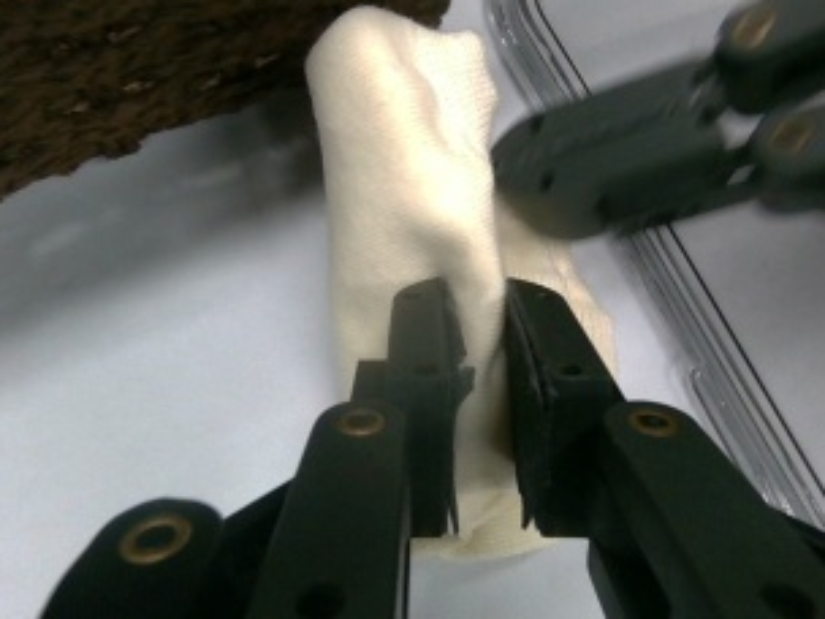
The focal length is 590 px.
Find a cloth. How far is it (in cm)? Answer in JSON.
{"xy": [424, 226], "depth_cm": 8.6}
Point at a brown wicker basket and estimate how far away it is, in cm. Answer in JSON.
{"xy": [20, 69], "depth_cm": 9.6}
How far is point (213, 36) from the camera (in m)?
0.11
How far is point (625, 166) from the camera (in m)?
0.10
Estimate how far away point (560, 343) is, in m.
0.08
